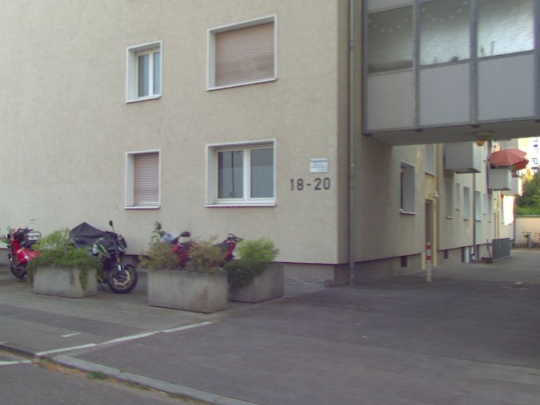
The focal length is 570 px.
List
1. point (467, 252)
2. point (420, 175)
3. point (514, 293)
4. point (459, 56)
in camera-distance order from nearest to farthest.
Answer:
1. point (514, 293)
2. point (459, 56)
3. point (420, 175)
4. point (467, 252)

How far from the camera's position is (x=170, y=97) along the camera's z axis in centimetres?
1413

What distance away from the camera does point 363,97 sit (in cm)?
1377

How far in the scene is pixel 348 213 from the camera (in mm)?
12755

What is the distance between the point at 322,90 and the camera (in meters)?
12.5

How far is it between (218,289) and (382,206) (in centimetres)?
759

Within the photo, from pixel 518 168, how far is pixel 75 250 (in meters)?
31.0

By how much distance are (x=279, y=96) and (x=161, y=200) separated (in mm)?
3831

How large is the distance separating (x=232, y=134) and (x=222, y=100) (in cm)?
86

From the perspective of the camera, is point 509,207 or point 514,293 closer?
point 514,293

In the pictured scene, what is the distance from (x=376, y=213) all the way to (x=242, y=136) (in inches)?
151

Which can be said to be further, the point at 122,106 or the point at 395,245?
the point at 395,245

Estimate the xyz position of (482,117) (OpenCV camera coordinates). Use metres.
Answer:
(4.21, -1.68, 12.70)

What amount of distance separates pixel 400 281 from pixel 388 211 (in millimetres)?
2027

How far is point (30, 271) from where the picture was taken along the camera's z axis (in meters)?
11.7

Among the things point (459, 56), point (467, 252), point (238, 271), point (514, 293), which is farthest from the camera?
point (467, 252)

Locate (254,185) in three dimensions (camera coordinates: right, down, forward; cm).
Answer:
(-38, -39, 1349)

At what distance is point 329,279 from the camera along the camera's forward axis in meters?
12.1

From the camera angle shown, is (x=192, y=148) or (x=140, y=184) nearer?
(x=192, y=148)

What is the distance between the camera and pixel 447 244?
22636mm

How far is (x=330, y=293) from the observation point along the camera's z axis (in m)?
11.0

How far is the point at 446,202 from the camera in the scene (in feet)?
74.4

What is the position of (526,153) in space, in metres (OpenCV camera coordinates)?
(12.96, -2.48, 32.89)
